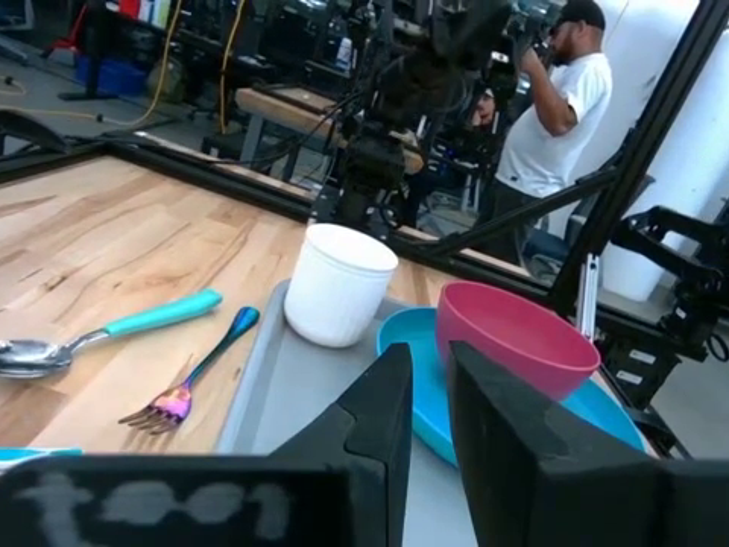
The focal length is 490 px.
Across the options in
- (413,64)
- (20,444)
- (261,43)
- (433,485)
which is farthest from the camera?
(261,43)

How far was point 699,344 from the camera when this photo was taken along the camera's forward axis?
2.638 ft

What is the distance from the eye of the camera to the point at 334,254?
41.7 centimetres

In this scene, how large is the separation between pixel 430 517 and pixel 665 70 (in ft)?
2.311

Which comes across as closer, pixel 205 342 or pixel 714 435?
pixel 205 342

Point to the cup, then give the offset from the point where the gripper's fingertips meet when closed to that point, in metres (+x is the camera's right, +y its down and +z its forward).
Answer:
[337, 284], offset (-0.038, -0.010, 0.313)

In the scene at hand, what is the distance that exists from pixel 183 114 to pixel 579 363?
13.185 ft

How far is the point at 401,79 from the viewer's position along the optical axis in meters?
0.594

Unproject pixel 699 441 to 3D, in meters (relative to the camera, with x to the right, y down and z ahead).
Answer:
(1.666, 0.835, 2.330)

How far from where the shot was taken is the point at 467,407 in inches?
3.34

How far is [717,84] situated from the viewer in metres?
3.487

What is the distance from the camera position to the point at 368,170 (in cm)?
71.9

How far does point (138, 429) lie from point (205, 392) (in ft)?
0.179

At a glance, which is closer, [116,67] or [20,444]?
[20,444]

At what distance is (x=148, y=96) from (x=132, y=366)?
425.6cm

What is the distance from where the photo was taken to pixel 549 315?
0.497m

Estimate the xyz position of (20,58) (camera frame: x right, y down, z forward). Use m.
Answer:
(-2.806, -1.757, 4.146)

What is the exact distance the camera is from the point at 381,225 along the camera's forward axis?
765mm
